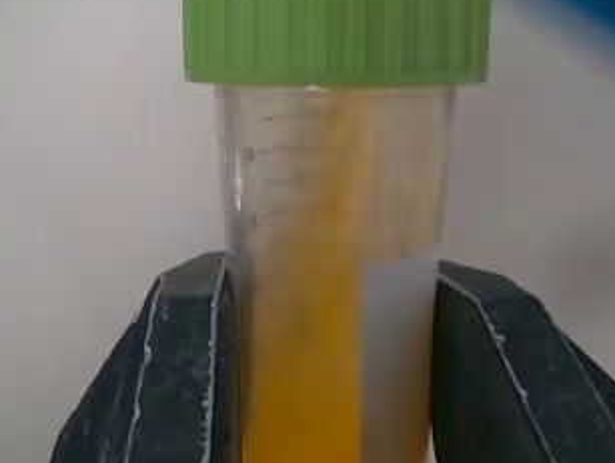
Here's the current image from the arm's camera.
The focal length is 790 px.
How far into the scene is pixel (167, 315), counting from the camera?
79 millimeters
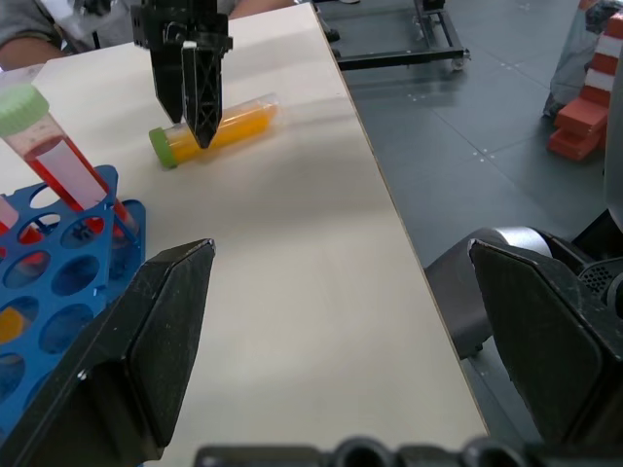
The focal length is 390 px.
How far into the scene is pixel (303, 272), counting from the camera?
243 millimeters
